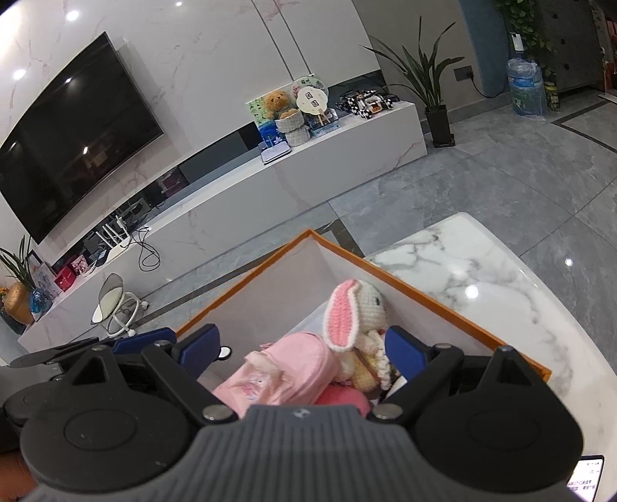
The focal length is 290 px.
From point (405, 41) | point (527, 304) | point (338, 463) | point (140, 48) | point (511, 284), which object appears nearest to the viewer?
point (338, 463)

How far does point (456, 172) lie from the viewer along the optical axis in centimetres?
120.1

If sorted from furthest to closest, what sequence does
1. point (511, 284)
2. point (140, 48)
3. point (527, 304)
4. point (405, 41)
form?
point (405, 41) → point (140, 48) → point (511, 284) → point (527, 304)

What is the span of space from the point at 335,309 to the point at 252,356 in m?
0.09

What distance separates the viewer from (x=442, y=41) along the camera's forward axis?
1.27 meters

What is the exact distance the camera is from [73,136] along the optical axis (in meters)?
1.09

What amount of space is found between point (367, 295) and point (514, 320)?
18.4 centimetres

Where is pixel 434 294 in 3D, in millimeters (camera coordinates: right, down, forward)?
(168, 43, 345)

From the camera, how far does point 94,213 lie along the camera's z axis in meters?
1.46

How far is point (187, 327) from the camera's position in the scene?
0.31 meters

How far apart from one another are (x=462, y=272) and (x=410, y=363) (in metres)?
0.30

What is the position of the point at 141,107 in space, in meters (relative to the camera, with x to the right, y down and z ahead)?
(-0.807, -0.765, 1.131)

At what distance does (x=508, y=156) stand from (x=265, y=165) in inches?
48.60

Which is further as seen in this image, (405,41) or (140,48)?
(405,41)

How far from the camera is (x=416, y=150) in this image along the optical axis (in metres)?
1.40

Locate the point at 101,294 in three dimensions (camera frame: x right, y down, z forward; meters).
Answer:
(-1.009, 0.168, 1.183)

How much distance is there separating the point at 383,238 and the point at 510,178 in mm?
680

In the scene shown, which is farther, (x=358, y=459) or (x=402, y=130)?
(x=402, y=130)

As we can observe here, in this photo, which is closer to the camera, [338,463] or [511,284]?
[338,463]

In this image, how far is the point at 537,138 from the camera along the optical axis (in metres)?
1.12

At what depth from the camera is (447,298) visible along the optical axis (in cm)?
33.1

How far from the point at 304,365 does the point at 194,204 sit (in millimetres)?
1337

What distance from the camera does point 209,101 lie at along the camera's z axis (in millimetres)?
1295
